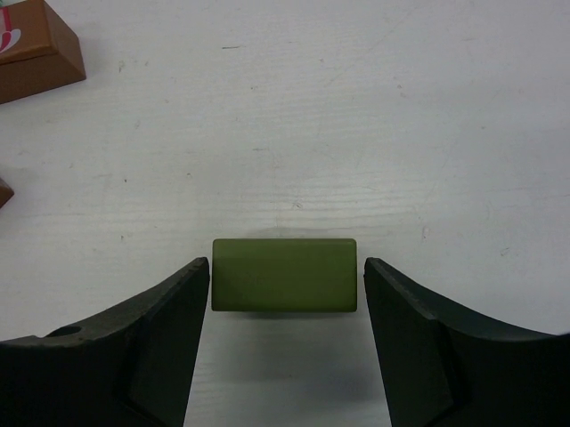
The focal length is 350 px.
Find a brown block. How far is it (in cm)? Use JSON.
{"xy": [40, 51], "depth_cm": 16.7}
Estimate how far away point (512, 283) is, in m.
0.165
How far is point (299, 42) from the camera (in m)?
0.191
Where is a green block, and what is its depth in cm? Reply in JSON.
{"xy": [260, 275], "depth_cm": 14.3}
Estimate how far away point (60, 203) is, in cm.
18.1
